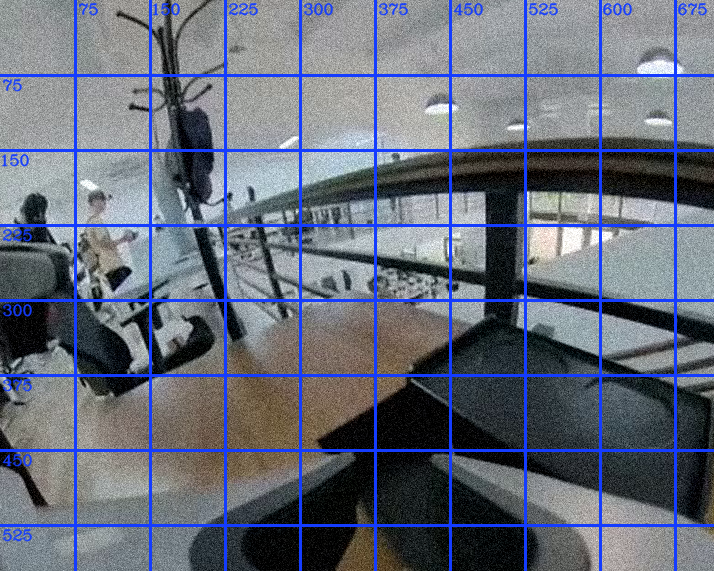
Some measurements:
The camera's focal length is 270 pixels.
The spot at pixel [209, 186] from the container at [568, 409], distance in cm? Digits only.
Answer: 99.8
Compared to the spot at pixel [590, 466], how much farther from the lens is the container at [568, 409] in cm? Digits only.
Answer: 4.8
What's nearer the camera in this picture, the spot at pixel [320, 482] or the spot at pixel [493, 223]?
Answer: spot at pixel [320, 482]
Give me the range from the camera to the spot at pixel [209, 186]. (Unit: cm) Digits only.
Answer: 82.4
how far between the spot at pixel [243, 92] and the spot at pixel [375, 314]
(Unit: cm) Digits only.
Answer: 492.9
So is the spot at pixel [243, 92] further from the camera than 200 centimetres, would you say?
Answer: Yes
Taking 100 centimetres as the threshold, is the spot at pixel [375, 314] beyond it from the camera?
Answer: No
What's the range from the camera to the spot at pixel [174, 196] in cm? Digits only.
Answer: 78.4
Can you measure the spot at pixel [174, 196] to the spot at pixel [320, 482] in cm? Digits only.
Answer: 96.0
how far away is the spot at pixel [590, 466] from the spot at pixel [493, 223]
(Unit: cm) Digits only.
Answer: 41.5
